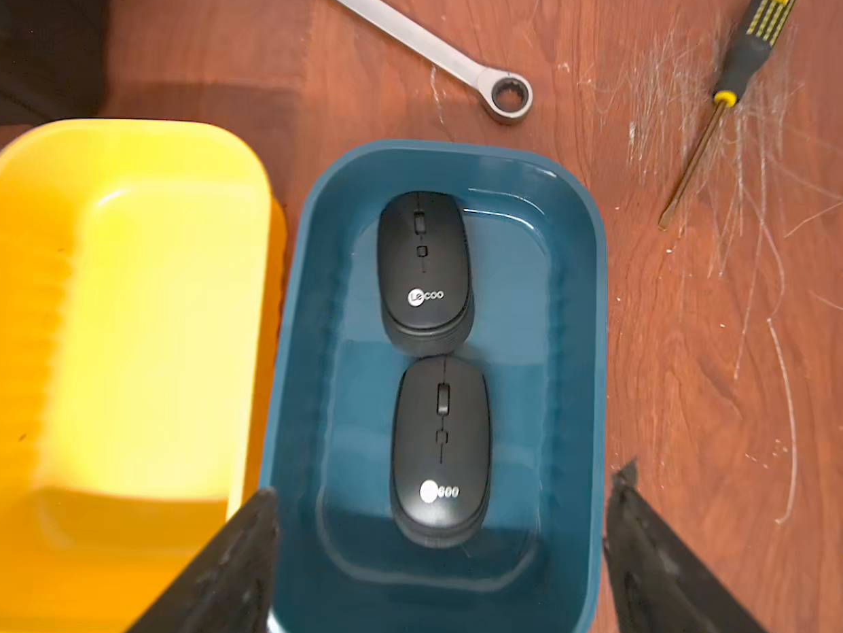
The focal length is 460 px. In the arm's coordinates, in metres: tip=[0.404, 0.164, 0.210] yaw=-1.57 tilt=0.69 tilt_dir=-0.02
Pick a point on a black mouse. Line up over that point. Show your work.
Black mouse: pixel (443, 405)
Spot straight below the gripper: (450, 428)
Offset right in the image ~ -0.004 m
Offset up in the image ~ 0.012 m
Image right, in the arm's axes = (cos(yaw), sin(yaw)) = (cos(-1.57), sin(-1.57)) = (0.001, -1.000)
Image up, in the arm's axes = (-sin(yaw), cos(yaw)) = (1.000, 0.001)
Move = offset right * image right + offset up * image up = -0.004 * (0.001, -1.000) + 0.012 * (1.000, 0.001) = (0.012, 0.004) m
Goal = tip + move = (0.404, 0.164) + (0.012, 0.004) = (0.416, 0.168) m
Length of the move = sqrt(0.012**2 + 0.004**2) = 0.013 m
Lined up before the move (within 0.02 m)? 0.013 < 0.02, so yes
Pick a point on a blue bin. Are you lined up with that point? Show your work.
Blue bin: pixel (380, 600)
Spot straight below the gripper: (450, 428)
Offset right in the image ~ -0.039 m
Offset up in the image ~ -0.090 m
Image right, in the arm's axes = (cos(yaw), sin(yaw)) = (cos(-1.57), sin(-1.57)) = (0.001, -1.000)
Image up, in the arm's axes = (-sin(yaw), cos(yaw)) = (1.000, 0.001)
Move = offset right * image right + offset up * image up = -0.039 * (0.001, -1.000) + (-0.090) * (1.000, 0.001) = (-0.090, 0.039) m
Goal = tip + move = (0.404, 0.164) + (-0.090, 0.039) = (0.314, 0.203) m
Length of the move = sqrt((-0.090)**2 + 0.039**2) = 0.098 m
Lined up (within 0.02 m)? 0.098 >= 0.02, so no
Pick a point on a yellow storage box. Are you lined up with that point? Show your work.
Yellow storage box: pixel (85, 462)
Spot straight below the gripper: (450, 428)
Offset right in the image ~ -0.223 m
Offset up in the image ~ -0.023 m
Image right, in the arm's axes = (cos(yaw), sin(yaw)) = (cos(-1.57), sin(-1.57)) = (0.001, -1.000)
Image up, in the arm's axes = (-sin(yaw), cos(yaw)) = (1.000, 0.001)
Move = offset right * image right + offset up * image up = -0.223 * (0.001, -1.000) + (-0.023) * (1.000, 0.001) = (-0.023, 0.223) m
Goal = tip + move = (0.404, 0.164) + (-0.023, 0.223) = (0.381, 0.387) m
Length of the move = sqrt((-0.023)**2 + 0.223**2) = 0.224 m
Lined up (within 0.02 m)? 0.224 >= 0.02, so no
